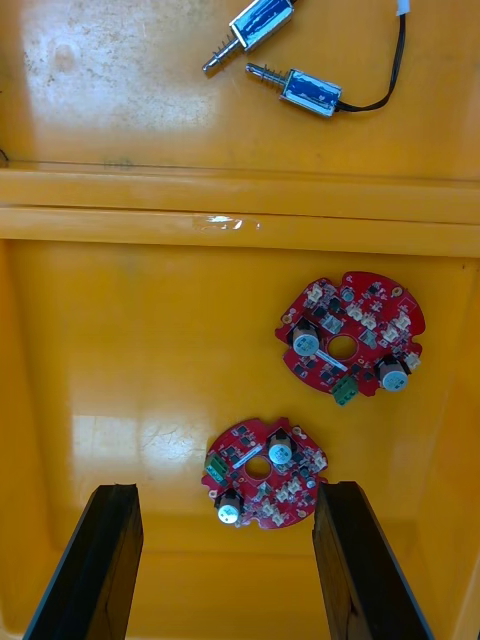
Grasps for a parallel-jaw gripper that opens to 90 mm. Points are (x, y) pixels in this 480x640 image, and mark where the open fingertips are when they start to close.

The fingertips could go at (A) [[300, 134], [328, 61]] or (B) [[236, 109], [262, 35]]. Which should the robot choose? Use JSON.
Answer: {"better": "A", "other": "blocked"}

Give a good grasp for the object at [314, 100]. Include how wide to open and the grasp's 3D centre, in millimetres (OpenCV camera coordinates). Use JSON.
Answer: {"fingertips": [[277, 123], [303, 52]], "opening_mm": 37, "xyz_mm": [33, -122, 216]}

